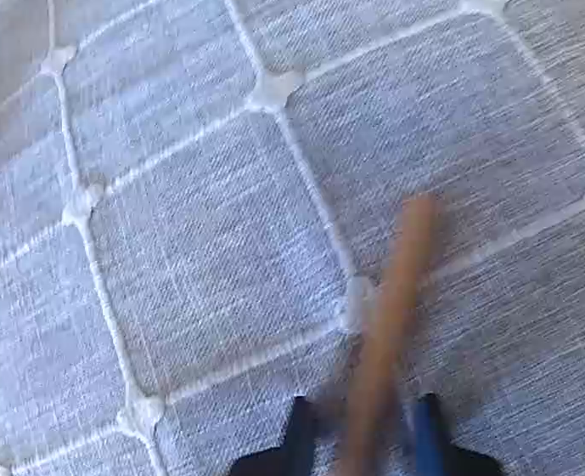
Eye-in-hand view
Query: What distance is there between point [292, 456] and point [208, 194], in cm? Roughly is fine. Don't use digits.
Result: eight centimetres
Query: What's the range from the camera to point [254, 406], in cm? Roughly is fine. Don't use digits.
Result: thirteen centimetres
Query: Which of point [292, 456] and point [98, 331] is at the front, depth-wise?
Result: point [292, 456]
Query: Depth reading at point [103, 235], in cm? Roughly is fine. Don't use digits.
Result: sixteen centimetres
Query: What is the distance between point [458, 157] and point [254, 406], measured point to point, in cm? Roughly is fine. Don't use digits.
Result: eight centimetres
